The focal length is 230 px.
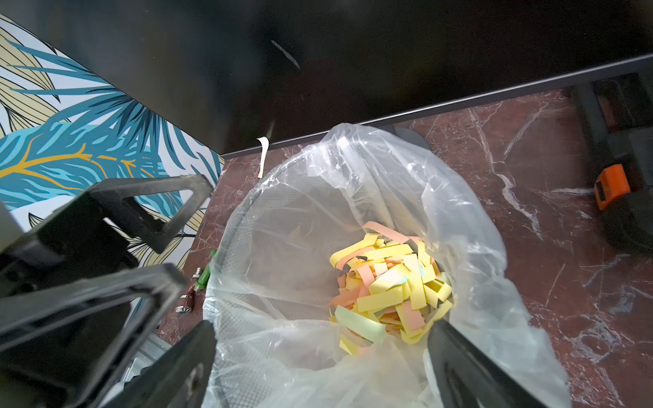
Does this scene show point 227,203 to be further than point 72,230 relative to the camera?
Yes

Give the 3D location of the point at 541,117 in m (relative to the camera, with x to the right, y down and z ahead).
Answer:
(0.376, -0.132, 0.389)

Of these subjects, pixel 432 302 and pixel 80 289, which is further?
pixel 432 302

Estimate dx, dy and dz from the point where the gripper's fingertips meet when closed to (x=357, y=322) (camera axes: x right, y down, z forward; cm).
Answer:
(4.3, 8.5, 17.7)

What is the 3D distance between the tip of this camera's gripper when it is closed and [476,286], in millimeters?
88

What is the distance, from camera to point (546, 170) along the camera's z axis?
1.167ft

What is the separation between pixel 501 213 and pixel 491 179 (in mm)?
58

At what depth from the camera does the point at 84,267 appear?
14.6 centimetres

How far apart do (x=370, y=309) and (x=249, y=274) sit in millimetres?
188

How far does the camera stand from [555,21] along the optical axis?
0.619 ft

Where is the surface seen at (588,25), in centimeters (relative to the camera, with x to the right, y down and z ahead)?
(22.0, -13.4, 18.7)

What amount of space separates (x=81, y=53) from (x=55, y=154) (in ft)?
1.252

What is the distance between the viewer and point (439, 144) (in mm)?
458

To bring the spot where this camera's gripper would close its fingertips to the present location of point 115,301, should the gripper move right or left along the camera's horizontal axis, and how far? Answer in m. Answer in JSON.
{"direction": "left", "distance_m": 0.085}

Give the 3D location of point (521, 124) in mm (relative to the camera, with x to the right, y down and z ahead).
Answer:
(352, -123, 399)

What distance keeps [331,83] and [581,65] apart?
0.243 m

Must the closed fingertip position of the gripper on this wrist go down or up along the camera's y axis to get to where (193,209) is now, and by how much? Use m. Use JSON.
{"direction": "up", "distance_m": 0.043}

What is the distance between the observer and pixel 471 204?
5.37 inches

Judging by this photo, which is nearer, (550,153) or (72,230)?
(72,230)

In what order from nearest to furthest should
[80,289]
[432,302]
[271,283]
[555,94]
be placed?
[80,289], [271,283], [432,302], [555,94]

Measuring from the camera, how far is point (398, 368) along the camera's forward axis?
0.217 meters

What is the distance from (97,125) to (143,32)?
500 mm

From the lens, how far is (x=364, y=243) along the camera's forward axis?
37.0 cm

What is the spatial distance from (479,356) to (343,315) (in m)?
0.235

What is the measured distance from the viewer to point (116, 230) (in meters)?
0.178

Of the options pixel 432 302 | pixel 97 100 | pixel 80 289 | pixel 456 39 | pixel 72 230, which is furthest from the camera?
pixel 97 100

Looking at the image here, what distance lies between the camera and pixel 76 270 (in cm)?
14.0
